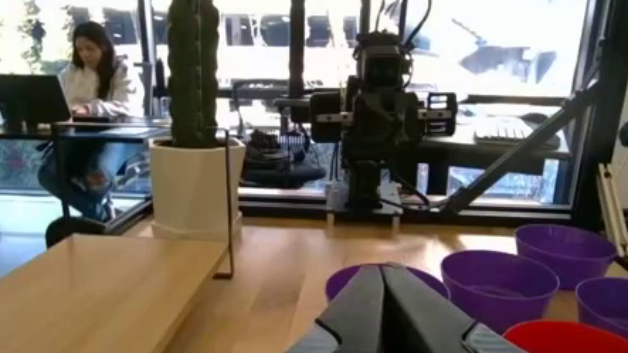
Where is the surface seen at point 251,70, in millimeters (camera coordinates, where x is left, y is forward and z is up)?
(421, 3190, 718)

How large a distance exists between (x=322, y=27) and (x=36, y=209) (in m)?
2.115

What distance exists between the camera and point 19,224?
262.7 centimetres

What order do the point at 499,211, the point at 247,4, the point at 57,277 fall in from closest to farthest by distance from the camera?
the point at 57,277, the point at 499,211, the point at 247,4

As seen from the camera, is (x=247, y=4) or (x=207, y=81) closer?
(x=207, y=81)

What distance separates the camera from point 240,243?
66.2 cm

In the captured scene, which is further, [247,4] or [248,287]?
[247,4]

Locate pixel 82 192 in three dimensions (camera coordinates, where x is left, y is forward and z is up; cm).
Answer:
(108.0, 217.7, -7.5)

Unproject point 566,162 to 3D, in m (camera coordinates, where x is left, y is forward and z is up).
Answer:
(-0.566, 1.009, 0.032)

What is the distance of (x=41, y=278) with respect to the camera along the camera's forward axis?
18.31 inches

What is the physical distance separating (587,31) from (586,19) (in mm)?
99

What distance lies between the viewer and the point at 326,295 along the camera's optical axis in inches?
19.33

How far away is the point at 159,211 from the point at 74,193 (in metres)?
1.801

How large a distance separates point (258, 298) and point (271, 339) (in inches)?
3.21

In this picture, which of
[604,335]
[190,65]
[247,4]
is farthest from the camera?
[247,4]

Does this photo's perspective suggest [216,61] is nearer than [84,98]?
Yes

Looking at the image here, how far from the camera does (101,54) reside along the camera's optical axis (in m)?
2.412

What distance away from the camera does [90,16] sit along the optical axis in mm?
3120

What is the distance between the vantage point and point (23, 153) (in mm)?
3058

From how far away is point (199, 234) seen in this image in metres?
0.609

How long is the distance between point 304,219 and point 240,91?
2.600 meters

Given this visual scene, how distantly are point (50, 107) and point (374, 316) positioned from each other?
2.174 meters

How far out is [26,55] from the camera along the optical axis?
319.3cm
